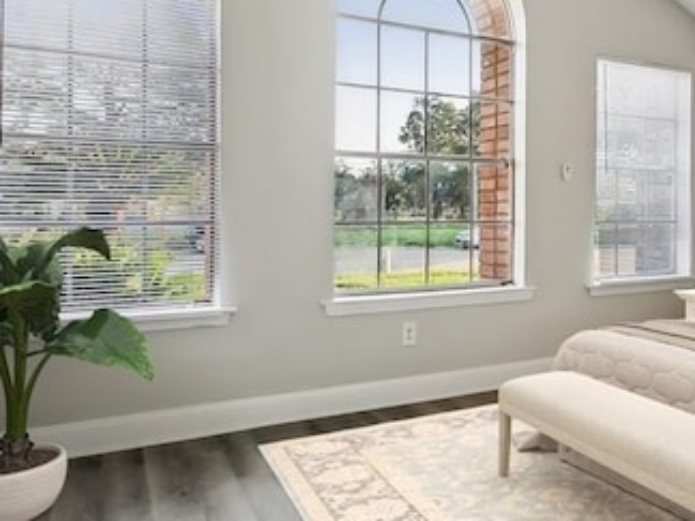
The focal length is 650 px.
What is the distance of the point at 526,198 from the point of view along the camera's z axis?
4.35 metres

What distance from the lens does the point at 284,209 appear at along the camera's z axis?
12.4 ft

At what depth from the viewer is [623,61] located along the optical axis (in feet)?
15.0

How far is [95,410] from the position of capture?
3562 millimetres

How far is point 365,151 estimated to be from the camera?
408cm

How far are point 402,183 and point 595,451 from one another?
2295 mm

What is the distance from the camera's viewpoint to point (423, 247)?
14.1 feet

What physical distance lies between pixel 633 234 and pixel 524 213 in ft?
3.81

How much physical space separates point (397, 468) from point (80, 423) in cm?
158

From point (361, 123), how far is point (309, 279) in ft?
3.37

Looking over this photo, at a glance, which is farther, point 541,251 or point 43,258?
point 541,251

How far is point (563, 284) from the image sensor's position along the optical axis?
452 centimetres

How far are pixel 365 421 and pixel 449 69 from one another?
91.1 inches

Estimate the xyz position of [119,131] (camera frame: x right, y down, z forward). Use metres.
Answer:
(-1.12, -0.66, 3.54)

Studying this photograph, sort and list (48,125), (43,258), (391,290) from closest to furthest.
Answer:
1. (43,258)
2. (48,125)
3. (391,290)

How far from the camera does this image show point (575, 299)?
458 cm

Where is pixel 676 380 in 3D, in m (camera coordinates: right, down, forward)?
(1.34, 0.50, 2.51)

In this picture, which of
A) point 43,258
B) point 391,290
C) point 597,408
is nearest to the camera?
point 597,408

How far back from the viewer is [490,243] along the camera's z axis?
4.51 meters

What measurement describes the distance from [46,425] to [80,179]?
1198mm

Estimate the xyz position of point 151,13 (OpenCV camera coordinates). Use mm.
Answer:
(-988, -1285, 3552)

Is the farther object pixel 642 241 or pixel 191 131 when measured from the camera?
pixel 642 241

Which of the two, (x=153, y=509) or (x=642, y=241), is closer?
(x=153, y=509)
